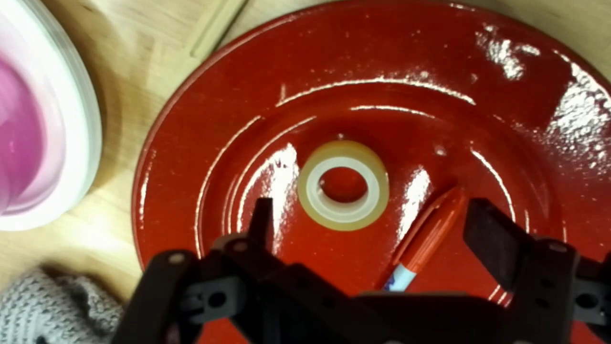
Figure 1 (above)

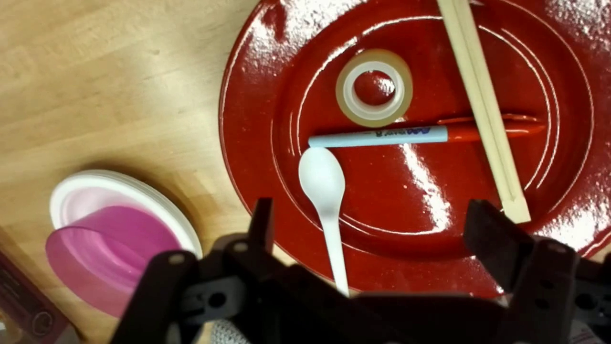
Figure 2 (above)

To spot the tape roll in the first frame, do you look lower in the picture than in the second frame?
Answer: yes
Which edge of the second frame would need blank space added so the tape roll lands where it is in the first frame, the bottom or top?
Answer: top
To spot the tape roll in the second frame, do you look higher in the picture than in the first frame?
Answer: yes
